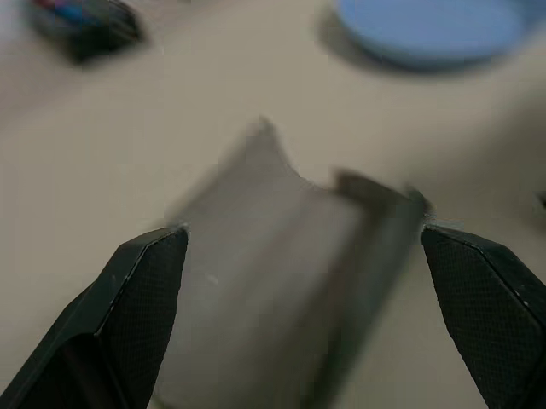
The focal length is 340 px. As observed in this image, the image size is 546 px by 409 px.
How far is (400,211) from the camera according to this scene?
0.647ft

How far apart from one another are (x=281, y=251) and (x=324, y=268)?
28 mm

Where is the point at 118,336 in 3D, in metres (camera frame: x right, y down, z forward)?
(-0.028, 0.024, 0.060)

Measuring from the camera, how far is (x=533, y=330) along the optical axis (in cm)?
5.9

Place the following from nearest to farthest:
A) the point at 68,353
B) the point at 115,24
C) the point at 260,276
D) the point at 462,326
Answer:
the point at 68,353, the point at 462,326, the point at 260,276, the point at 115,24

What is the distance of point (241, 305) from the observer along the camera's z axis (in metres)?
0.177

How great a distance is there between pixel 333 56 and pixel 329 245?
203 millimetres

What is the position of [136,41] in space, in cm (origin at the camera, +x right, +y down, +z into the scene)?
(-14.6, -17.6, 35.4)

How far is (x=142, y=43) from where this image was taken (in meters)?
0.368

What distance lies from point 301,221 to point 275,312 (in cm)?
5.9

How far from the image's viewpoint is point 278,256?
195mm

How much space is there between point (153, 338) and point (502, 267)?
2.99 inches

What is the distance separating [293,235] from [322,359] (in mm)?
74

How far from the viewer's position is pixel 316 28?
0.347m

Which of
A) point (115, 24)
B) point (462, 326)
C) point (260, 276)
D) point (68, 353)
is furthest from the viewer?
point (115, 24)

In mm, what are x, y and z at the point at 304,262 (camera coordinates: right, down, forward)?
(18, 31, 189)

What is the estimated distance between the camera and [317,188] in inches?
8.57

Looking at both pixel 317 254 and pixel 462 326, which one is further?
pixel 317 254

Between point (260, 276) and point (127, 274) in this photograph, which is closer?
point (127, 274)

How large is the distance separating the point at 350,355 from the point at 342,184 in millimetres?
106

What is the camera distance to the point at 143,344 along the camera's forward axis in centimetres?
6.9

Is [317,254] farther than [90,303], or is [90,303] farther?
[317,254]

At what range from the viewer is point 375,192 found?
0.208 metres
